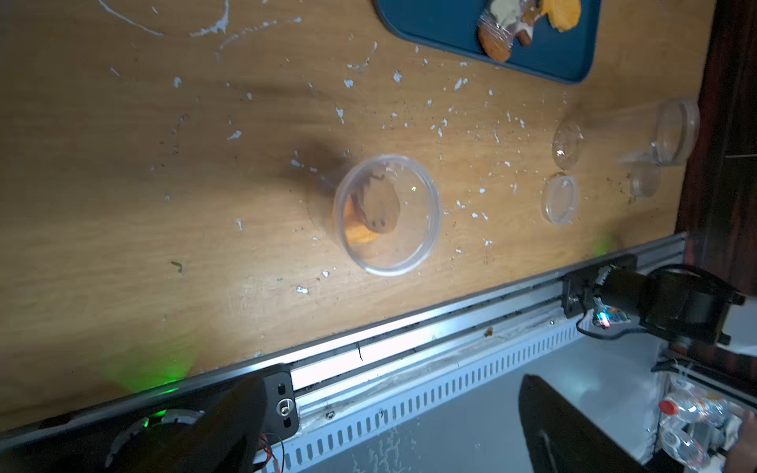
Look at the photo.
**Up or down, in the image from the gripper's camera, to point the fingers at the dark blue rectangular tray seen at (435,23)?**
up

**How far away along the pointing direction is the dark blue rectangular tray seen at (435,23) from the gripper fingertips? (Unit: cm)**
about 25.9 centimeters

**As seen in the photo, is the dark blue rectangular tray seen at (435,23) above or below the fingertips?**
above

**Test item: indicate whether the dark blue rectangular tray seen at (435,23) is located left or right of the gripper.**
right

